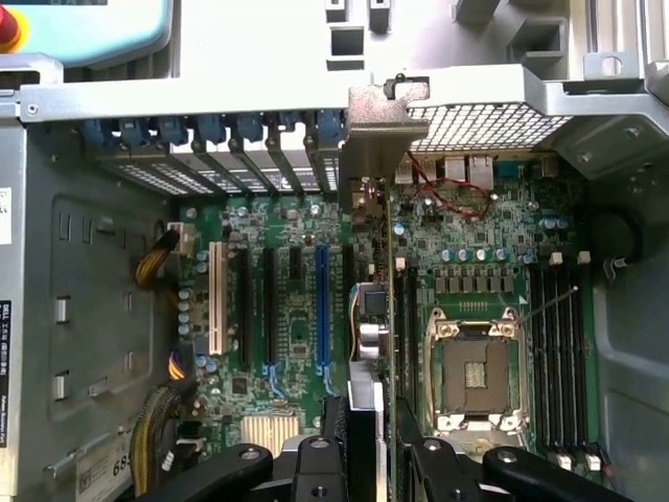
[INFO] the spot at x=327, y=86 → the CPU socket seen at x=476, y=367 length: 23.7 centimetres
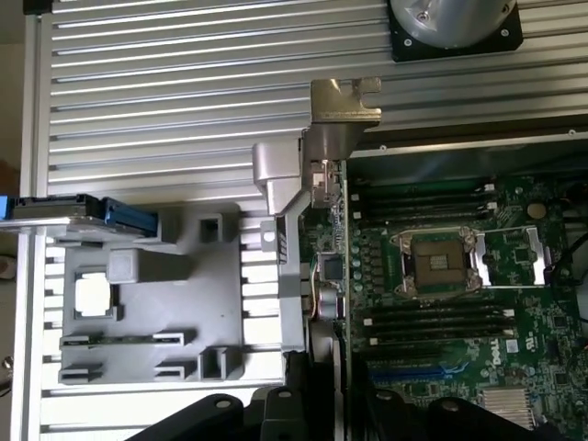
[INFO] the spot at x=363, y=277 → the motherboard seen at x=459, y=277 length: 10.5 centimetres
